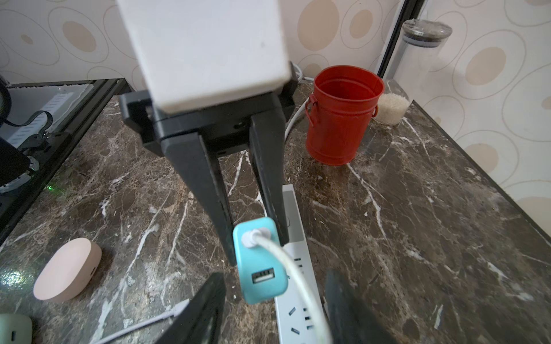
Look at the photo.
### If the power strip gets picked up only if it is not closer to the camera than the teal charger plug, does the power strip get picked up?
yes

### If the teal charger plug is ranked as more distant from the camera than the power strip, is that ranking wrong or correct?
wrong

